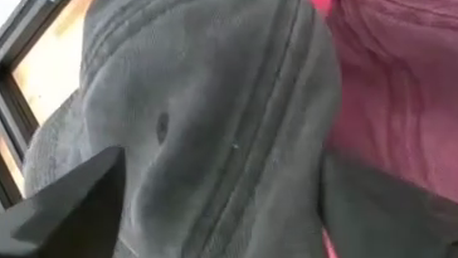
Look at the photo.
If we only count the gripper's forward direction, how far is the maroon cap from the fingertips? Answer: Looks like 2.5 cm.
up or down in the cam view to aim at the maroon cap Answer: Up from the camera's view.
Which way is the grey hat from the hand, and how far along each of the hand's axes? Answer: It's 0.4 cm to the left, 2.0 cm up and 0.2 cm forward.
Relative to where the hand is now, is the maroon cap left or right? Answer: Going by the photo, right.
